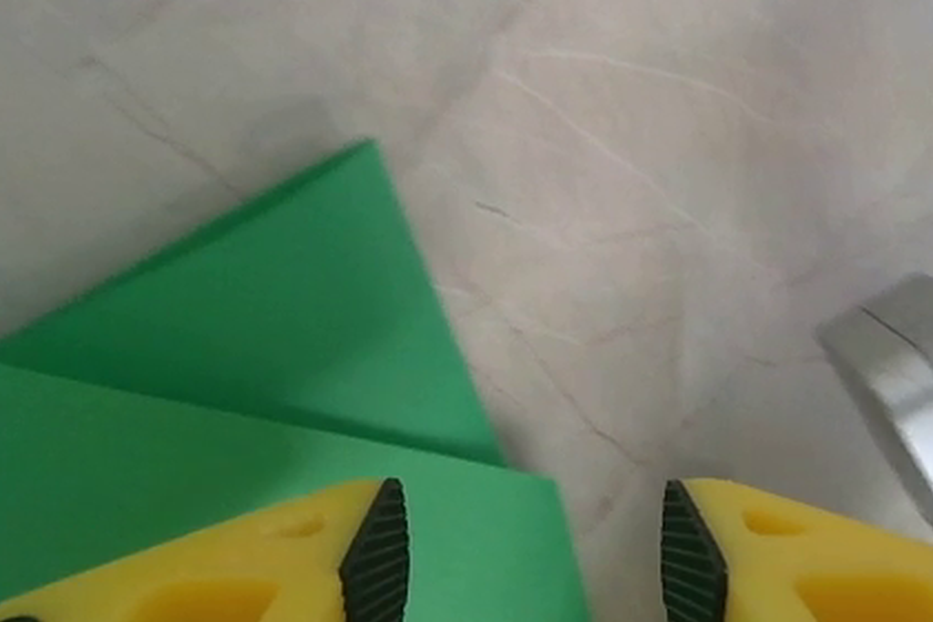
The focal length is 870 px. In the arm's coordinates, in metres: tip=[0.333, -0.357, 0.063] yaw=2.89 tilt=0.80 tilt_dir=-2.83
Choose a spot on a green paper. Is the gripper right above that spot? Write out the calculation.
Green paper: pixel (295, 313)
Where the gripper would land: (353, 437)
Gap right in the picture: about -0.009 m
Gap up in the picture: about 0.019 m
Picture right, in the arm's axes = (cos(yaw), sin(yaw)) = (cos(2.89), sin(2.89)) = (-0.969, 0.249)
Picture up, in the arm's axes = (-sin(yaw), cos(yaw)) = (-0.249, -0.969)
Move = gap right * picture right + gap up * picture up = -0.009 * (-0.969, 0.249) + 0.019 * (-0.249, -0.969) = (0.004, -0.021) m
Goal = tip + move = (0.333, -0.357) + (0.004, -0.021) = (0.337, -0.378) m
Length of the move = sqrt(0.004^2 + (-0.021)^2) = 0.021 m
Lined up (within 0.02 m)? 0.021 >= 0.02, so no
